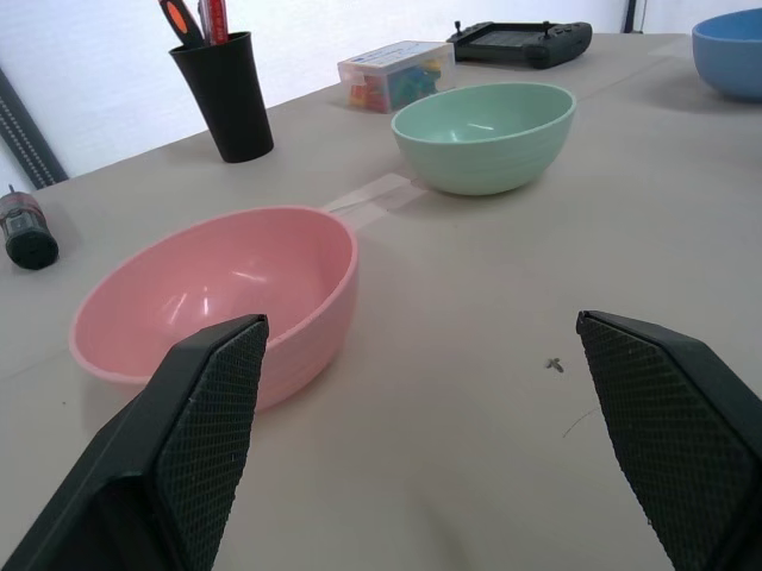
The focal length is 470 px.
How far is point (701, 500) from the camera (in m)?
0.065
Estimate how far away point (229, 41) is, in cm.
50.0
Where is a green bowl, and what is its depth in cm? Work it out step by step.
Location: (498, 151)
Edge pixels: (401, 151), (569, 128)
Size in pixels = √((569 - 401)² + (151 - 128)²) = 170 px
True size ≈ 11.9 cm
Distance from the camera = focal length · true size / size in pixels = 470 · 11.9 / 170 = 32.9 cm
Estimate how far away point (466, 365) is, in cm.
23.4
